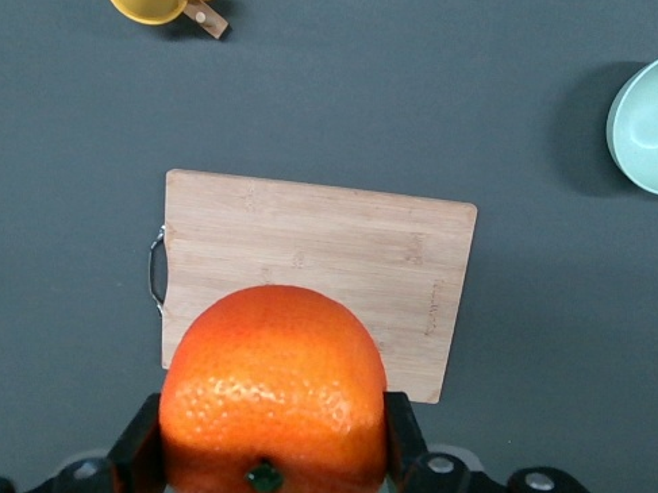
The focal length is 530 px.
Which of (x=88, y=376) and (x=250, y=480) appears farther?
(x=88, y=376)

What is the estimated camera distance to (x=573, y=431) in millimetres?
633

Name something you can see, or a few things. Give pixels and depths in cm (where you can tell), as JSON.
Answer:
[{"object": "orange", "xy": [273, 412], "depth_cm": 12.5}, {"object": "cutting board", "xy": [315, 278]}]

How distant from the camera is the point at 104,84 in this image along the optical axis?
0.535m

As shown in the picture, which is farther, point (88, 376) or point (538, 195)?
point (88, 376)

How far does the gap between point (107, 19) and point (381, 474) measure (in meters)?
0.534

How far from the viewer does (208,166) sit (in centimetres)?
55.7

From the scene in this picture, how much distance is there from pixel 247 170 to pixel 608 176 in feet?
1.236

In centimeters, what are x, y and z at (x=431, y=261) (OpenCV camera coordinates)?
(11.0, 1.6, 56.6)

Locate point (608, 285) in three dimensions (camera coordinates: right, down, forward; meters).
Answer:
(0.306, 0.043, 0.581)

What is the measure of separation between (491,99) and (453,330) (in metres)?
0.251

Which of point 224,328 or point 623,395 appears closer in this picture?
point 224,328

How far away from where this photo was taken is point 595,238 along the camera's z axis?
0.567 metres

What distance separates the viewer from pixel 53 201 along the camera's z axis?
572mm

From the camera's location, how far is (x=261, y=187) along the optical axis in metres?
0.550

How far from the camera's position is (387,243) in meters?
0.562

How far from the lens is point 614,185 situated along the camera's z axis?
0.551 meters

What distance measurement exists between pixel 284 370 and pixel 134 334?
0.538 m
